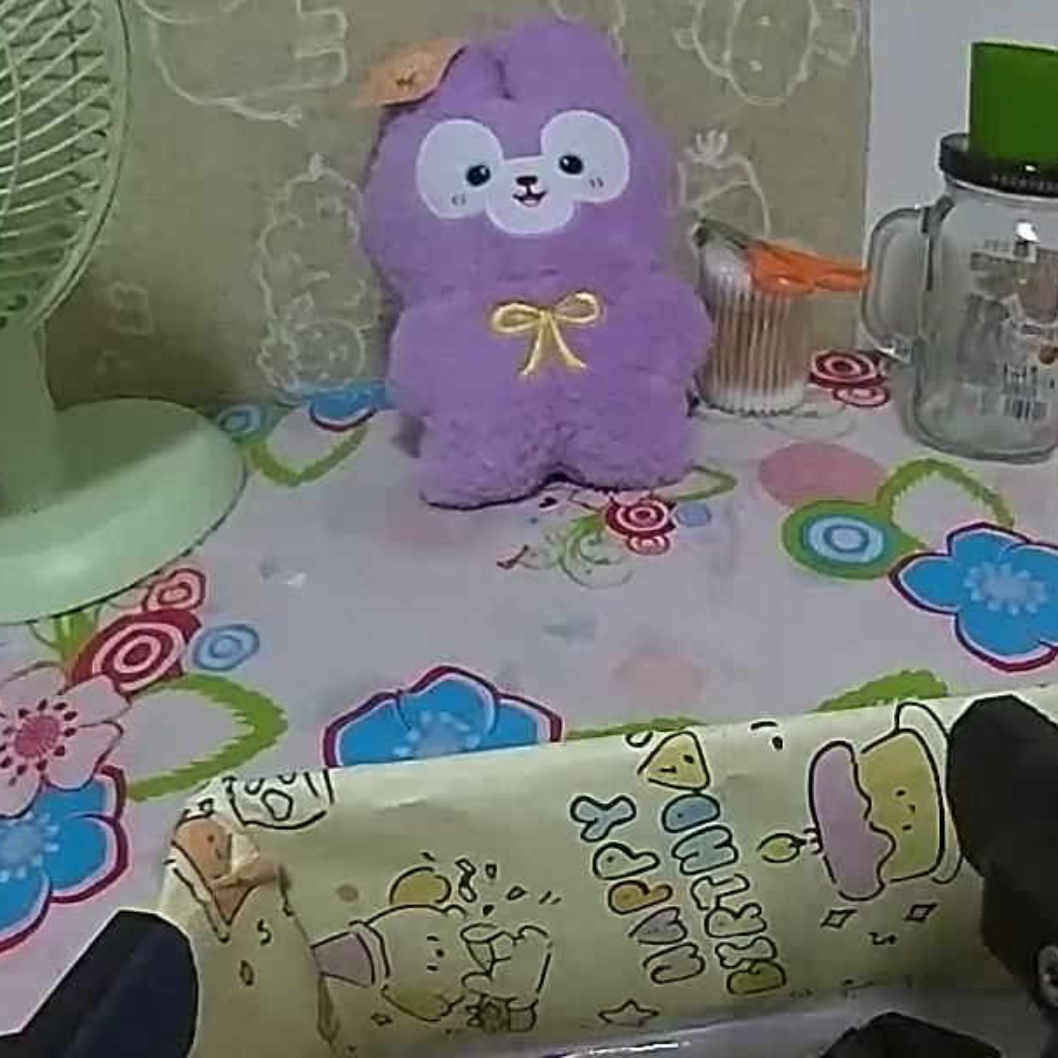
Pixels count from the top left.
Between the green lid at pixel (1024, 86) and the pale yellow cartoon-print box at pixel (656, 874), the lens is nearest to the pale yellow cartoon-print box.
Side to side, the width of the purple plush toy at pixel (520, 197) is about 12.0 centimeters.
